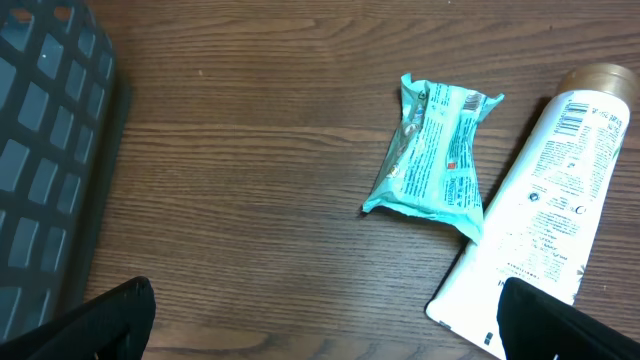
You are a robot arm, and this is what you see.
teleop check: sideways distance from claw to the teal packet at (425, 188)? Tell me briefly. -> 7.0 cm right.
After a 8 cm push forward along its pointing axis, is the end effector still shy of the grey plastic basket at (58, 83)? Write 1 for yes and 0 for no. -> 1
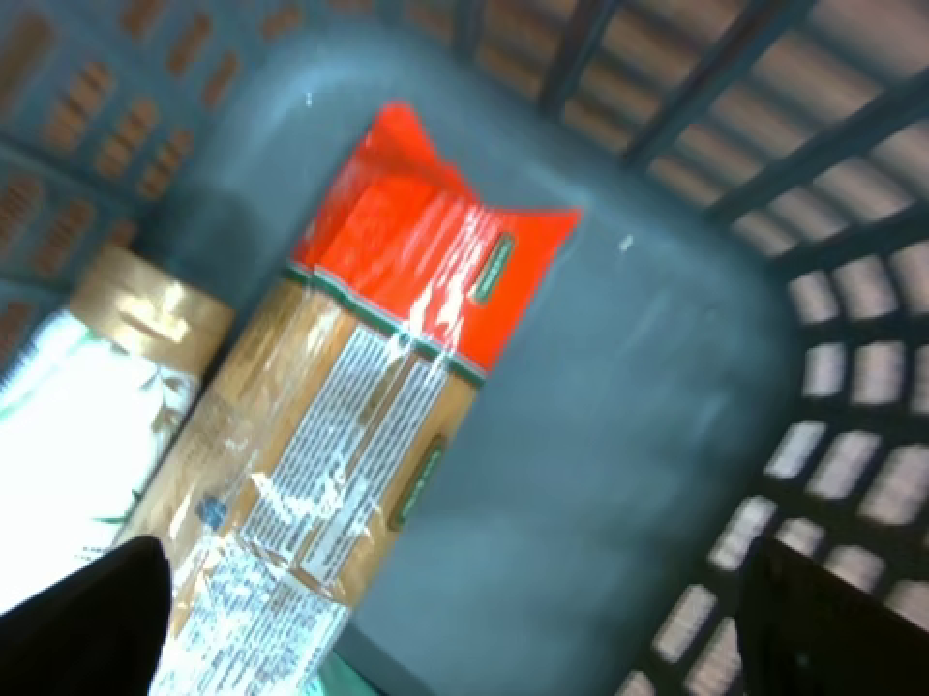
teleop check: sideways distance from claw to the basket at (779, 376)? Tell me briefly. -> 12.1 cm right.
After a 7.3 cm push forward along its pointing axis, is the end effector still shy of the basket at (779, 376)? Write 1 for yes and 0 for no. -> 1
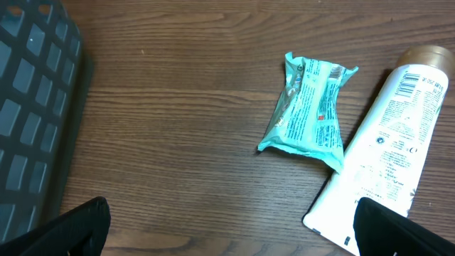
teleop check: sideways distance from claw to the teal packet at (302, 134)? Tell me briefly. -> 7.0 cm right.
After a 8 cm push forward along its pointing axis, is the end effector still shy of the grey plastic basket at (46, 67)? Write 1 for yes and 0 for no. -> 1
